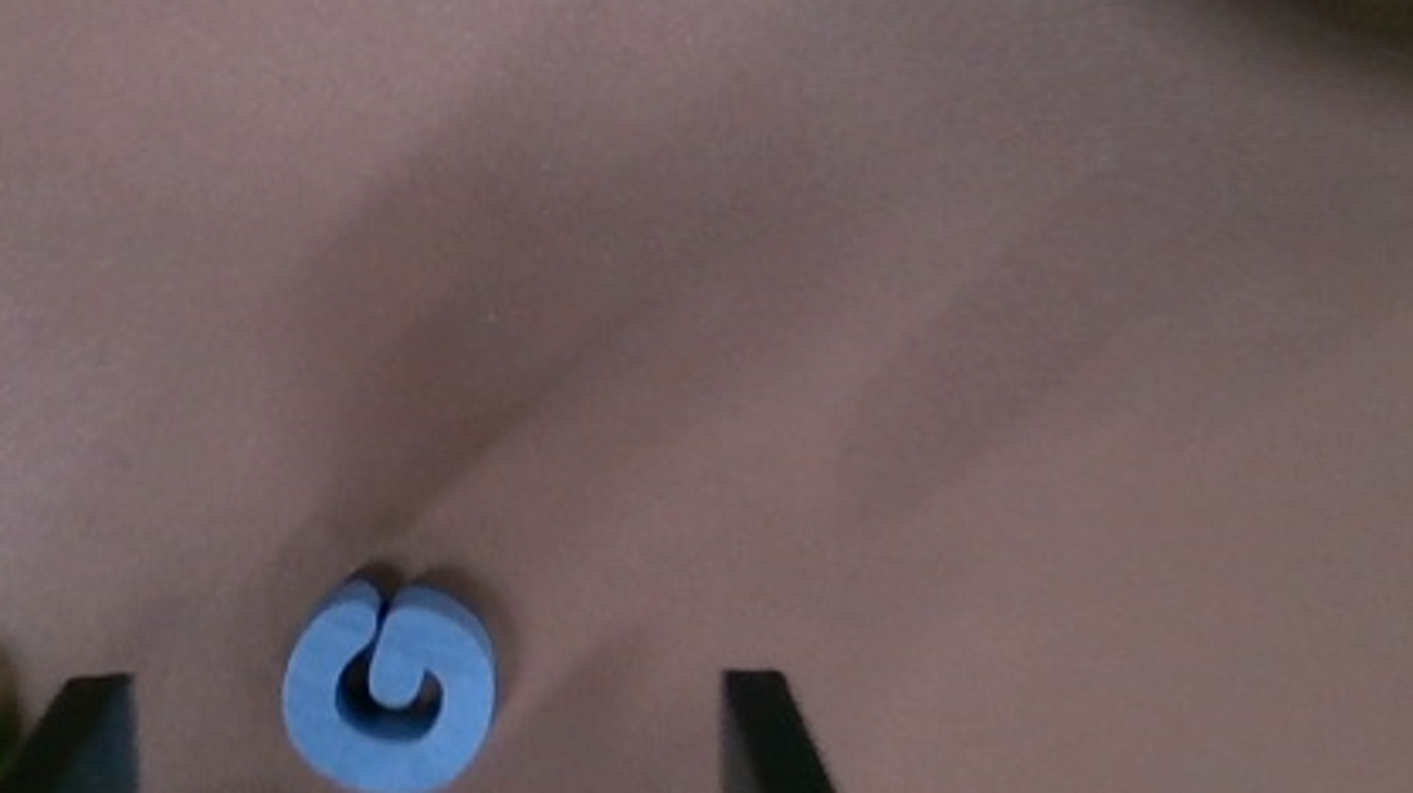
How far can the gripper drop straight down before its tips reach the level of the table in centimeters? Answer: 3.5 centimeters
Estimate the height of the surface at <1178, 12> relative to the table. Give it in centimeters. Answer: 0.0 centimeters
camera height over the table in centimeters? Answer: 18.6 centimeters
